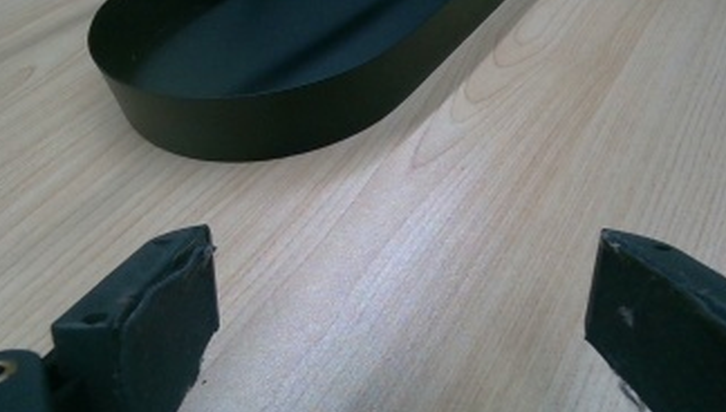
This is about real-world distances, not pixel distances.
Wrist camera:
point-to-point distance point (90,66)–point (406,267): 0.211 m
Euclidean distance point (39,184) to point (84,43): 0.118 m
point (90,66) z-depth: 0.257 m
